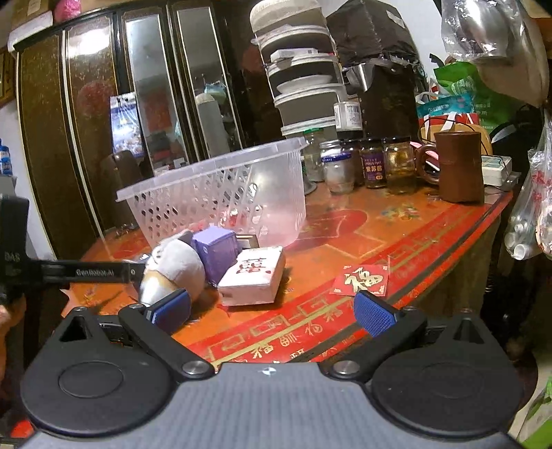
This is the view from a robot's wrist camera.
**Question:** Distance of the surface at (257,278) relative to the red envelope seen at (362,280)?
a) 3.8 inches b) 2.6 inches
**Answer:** a

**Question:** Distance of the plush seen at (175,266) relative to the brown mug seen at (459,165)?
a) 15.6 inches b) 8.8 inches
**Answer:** a

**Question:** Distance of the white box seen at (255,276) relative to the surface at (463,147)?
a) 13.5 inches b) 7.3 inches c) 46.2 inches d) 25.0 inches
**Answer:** a

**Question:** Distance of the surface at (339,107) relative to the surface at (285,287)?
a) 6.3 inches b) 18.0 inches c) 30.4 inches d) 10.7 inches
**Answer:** b

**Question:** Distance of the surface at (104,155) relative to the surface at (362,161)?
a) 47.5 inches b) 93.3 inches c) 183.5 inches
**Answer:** a

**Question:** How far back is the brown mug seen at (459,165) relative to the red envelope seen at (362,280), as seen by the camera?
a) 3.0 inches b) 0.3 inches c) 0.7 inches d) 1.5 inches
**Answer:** a

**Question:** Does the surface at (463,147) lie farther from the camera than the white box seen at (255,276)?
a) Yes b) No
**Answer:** a

